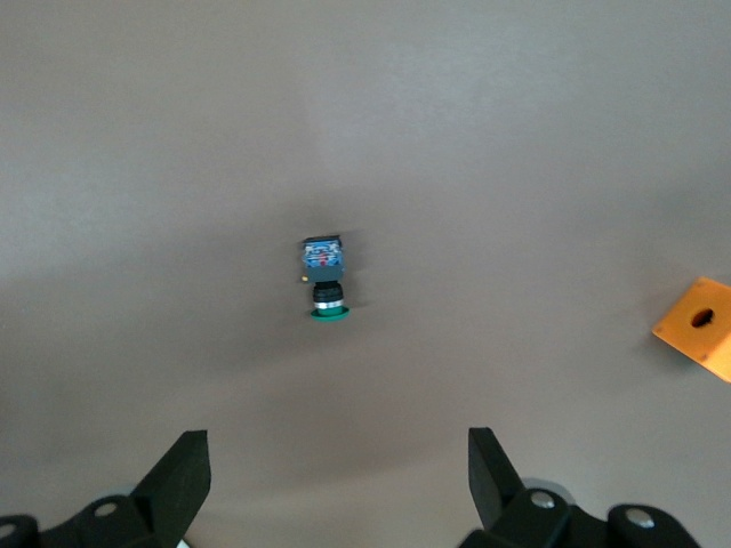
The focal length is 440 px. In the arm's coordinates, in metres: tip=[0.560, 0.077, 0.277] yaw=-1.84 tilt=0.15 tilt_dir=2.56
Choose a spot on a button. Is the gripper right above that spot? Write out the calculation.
Button: at (322, 277)
Going straight down, the gripper lands at: (367, 264)
Gap right in the image: about -0.040 m
Gap up in the image: about -0.006 m
Image right, in the arm's axes = (cos(yaw), sin(yaw)) = (cos(-1.84), sin(-1.84)) = (-0.266, -0.964)
Image up, in the arm's axes = (-sin(yaw), cos(yaw)) = (0.964, -0.266)
Move = gap right * image right + gap up * image up = -0.040 * (-0.266, -0.964) + (-0.006) * (0.964, -0.266) = (0.005, 0.040) m
New position = tip + move = (0.560, 0.077) + (0.005, 0.040) = (0.565, 0.117) m
Length of the move = sqrt(0.005^2 + 0.040^2) = 0.040 m
Lined up (within 0.02 m)? 0.040 >= 0.02, so no
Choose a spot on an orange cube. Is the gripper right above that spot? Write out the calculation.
Orange cube: at (698, 327)
Going straight down, the gripper lands at: (367, 264)
Gap right in the image: about 0.312 m
Gap up in the image: about -0.057 m
Image right, in the arm's axes = (cos(yaw), sin(yaw)) = (cos(-1.84), sin(-1.84)) = (-0.266, -0.964)
Image up, in the arm's axes = (-sin(yaw), cos(yaw)) = (0.964, -0.266)
Move = gap right * image right + gap up * image up = 0.312 * (-0.266, -0.964) + (-0.057) * (0.964, -0.266) = (-0.138, -0.286) m
New position = tip + move = (0.560, 0.077) + (-0.138, -0.286) = (0.422, -0.209) m
Length of the move = sqrt((-0.138)^2 + (-0.286)^2) = 0.318 m
Lined up (within 0.02 m)? 0.318 >= 0.02, so no
